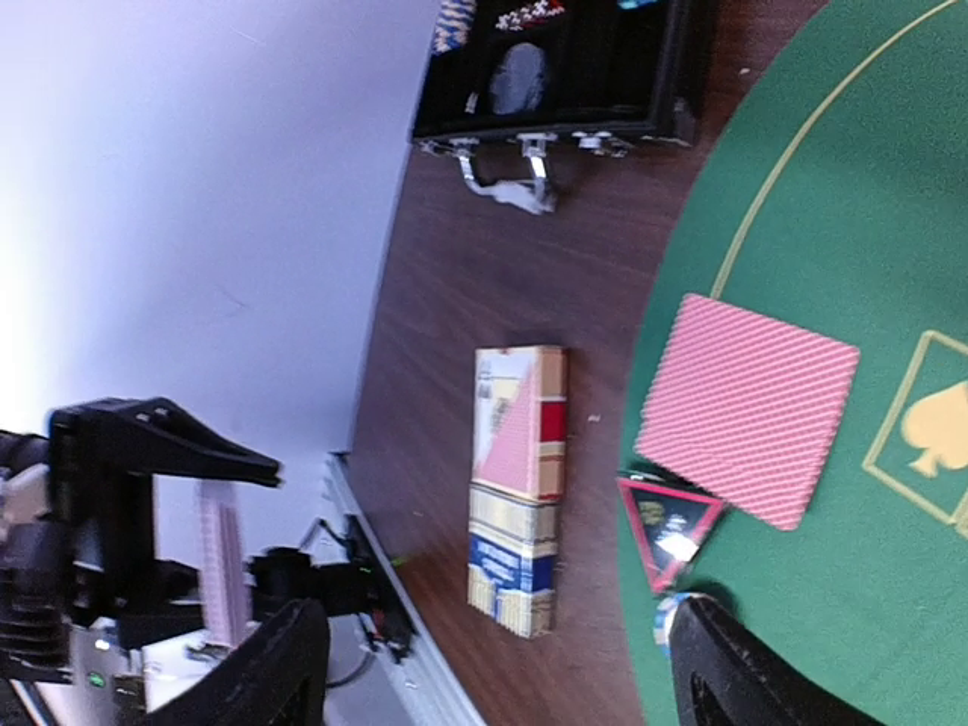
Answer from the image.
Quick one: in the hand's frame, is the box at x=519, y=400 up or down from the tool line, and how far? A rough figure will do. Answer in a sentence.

The up/down offset of the box at x=519, y=400 from the tool axis, in the end effector's frame, is 6 centimetres down.

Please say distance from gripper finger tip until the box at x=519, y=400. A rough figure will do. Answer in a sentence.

The box at x=519, y=400 sits 22 centimetres from the gripper's fingertips.

